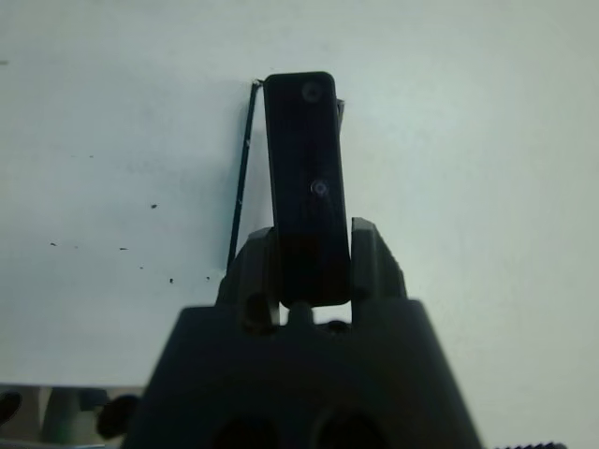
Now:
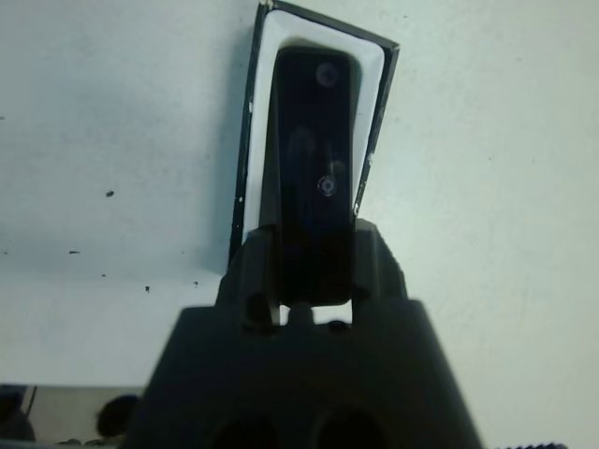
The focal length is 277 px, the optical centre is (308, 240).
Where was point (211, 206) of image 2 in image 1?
[222, 215]
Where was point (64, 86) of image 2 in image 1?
[132, 138]
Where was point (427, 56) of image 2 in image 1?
[372, 107]
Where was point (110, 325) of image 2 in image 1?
[141, 312]
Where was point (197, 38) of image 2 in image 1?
[216, 108]
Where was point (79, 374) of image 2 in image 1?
[109, 358]
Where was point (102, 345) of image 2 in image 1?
[132, 331]
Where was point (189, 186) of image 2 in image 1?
[207, 201]
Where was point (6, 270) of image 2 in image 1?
[72, 263]
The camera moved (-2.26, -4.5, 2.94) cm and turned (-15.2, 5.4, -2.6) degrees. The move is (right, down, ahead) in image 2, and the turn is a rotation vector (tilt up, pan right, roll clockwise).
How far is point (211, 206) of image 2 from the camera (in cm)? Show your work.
Match in image 1: (222, 215)
Lens distortion: small
With the camera's turn undone = (222, 215) rotated by (15.2, -5.4, 2.6) degrees = (189, 130)
Disparity in y = 130 − 206 = -76 px
Pixels from centre = 130 − 240 = -110 px
Depth = (focal length × move down − pixels from centre × move ahead) ÷ disparity = (277 × (-4.5) − (-110) × 2.94) ÷ (-76) = (-1246.5 − (-323.4)) ÷ (-76) = -923.1 ÷ (-76) = 12.1 cm
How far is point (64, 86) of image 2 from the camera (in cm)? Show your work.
Match in image 1: (132, 138)
Lens distortion: too large to triangulate
Depth ≈ 9.5 cm
